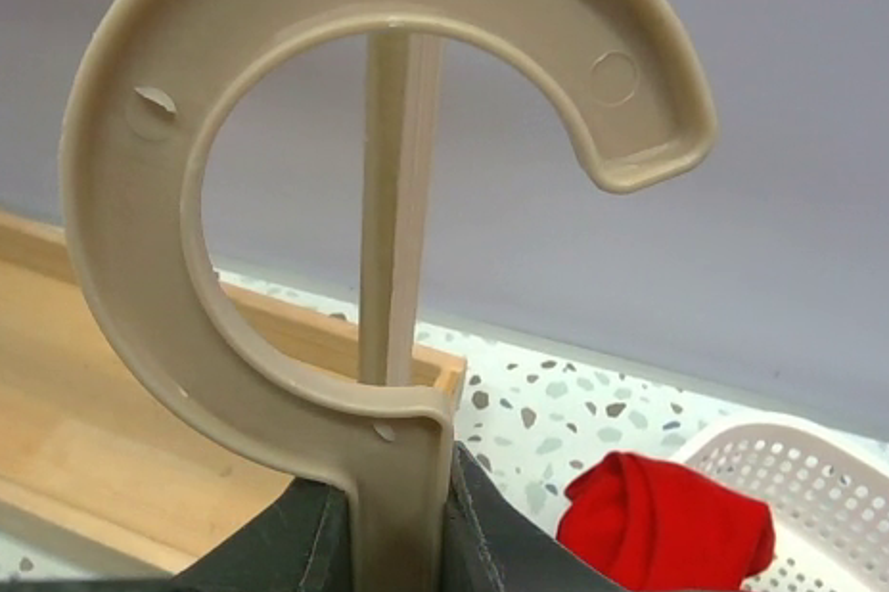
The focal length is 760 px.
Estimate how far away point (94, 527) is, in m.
0.47
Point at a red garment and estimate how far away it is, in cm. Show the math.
Pixel: (650, 523)
Endpoints: (570, 509), (772, 552)
Apparent size = √((772 − 570)² + (552 − 509)²) = 207 px
Actual size ≈ 10.4 cm
Distance from the camera = focal length × actual size ÷ apparent size = 760 × 10.4 ÷ 207 = 38.2 cm
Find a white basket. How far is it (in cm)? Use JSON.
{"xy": [859, 533], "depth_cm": 51.2}
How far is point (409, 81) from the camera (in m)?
0.28
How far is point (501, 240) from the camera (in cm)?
64.0
